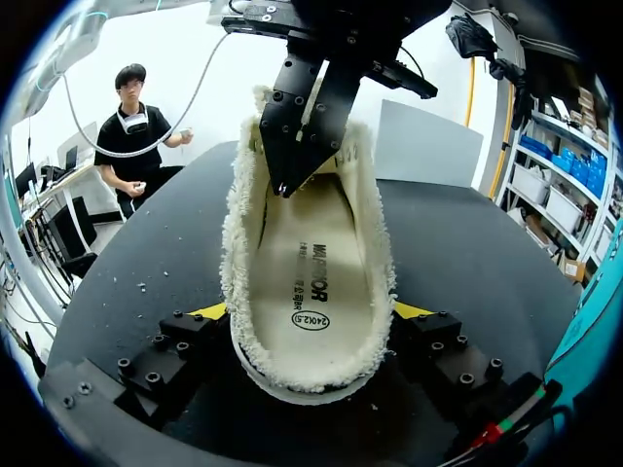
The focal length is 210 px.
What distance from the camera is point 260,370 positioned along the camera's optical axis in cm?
6.1

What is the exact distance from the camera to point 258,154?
0.347 feet

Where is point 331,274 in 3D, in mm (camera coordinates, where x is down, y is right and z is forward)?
(25, 10, 114)

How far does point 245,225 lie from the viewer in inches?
3.63

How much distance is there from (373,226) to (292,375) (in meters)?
0.076

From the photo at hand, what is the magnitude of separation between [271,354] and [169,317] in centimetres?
4.6

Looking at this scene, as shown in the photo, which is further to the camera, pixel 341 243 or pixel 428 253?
pixel 428 253

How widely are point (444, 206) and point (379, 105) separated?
0.191m

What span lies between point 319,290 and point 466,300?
0.420 feet

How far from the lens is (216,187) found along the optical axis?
27.7 centimetres

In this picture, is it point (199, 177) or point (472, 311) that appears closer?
point (472, 311)

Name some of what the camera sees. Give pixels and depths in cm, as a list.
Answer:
- printed insole (312, 269): 11.7 cm
- shoe (291, 388): 5.7 cm

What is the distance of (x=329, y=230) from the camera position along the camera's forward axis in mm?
145

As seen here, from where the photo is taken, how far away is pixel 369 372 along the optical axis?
0.061 metres

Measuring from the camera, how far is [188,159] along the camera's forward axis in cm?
123.5

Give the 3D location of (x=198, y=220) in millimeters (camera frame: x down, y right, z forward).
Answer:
(-11, -126, 201)

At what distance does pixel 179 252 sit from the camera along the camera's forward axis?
6.16 inches

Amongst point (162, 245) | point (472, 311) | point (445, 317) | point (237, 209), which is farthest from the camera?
point (162, 245)
